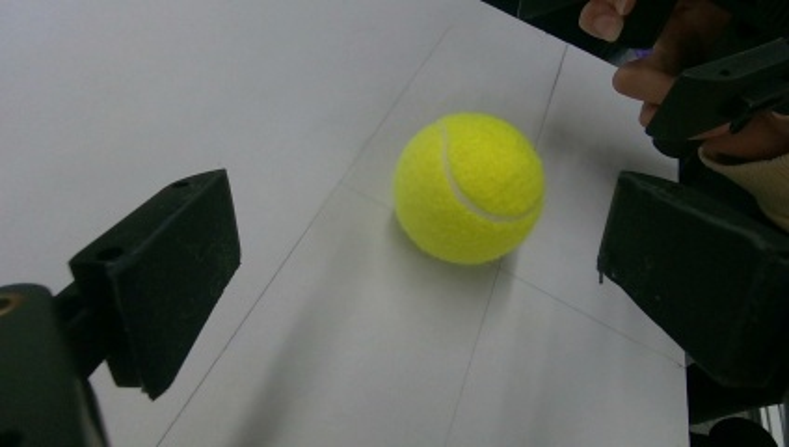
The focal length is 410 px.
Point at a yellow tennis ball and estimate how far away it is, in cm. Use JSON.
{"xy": [469, 183], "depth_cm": 15.1}
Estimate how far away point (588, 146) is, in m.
0.281
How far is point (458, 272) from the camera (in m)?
0.199
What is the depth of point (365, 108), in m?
0.242
